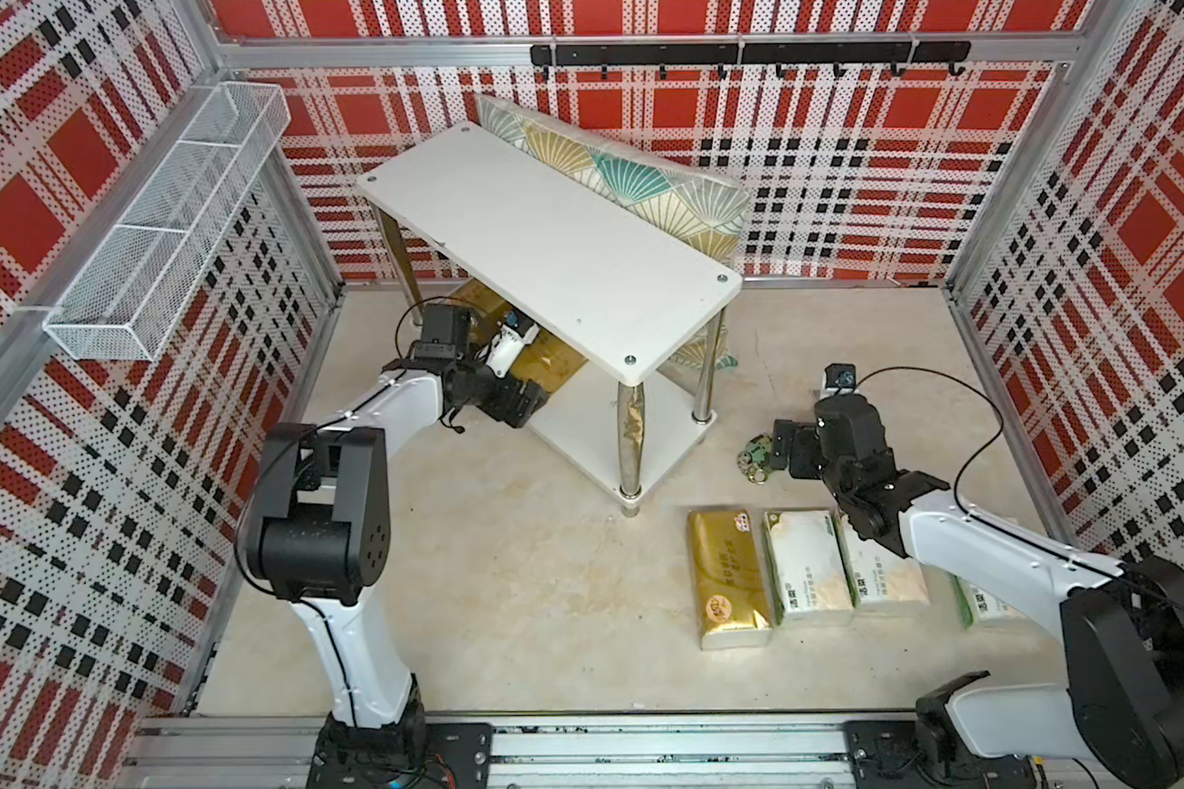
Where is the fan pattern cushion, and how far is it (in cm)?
(711, 218), 81.2 cm
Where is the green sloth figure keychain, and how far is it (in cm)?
(755, 460), 98.8 cm
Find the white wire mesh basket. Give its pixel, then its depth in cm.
(117, 310), 69.0 cm
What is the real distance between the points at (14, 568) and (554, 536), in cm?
56.7
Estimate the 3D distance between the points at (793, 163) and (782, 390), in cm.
37.9
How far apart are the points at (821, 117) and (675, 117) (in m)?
0.229
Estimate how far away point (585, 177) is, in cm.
88.9
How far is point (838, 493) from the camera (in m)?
0.718
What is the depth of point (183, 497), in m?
0.865
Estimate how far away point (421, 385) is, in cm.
69.2
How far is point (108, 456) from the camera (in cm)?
73.6
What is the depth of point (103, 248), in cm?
68.1
